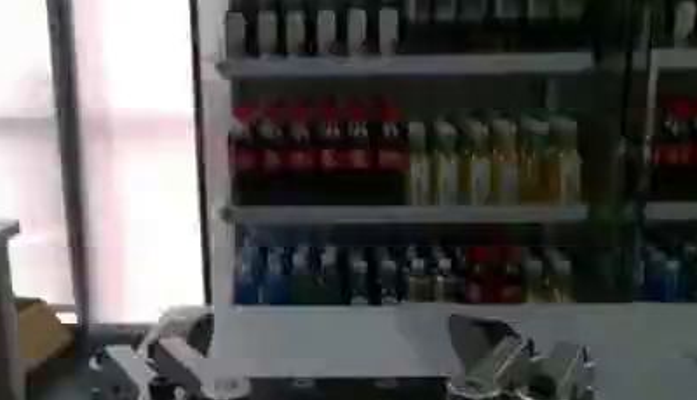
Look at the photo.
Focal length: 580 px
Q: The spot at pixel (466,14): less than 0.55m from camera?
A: no
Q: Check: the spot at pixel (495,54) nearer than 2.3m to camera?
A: yes
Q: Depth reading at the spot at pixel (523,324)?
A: 0.64m
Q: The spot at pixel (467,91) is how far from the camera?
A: 1.71m
